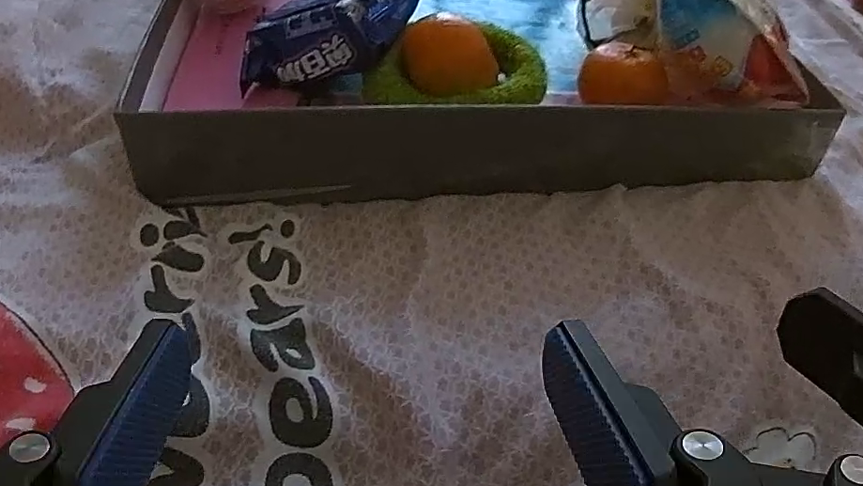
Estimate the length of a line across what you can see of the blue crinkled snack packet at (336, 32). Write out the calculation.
True size ≈ 7.5 cm
Opposite edges: (240, 63), (417, 7)
Apparent size = √((417 - 240)² + (63 - 7)²) = 186 px
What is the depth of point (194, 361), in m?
0.139
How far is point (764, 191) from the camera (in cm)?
20.4
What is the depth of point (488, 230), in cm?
18.5
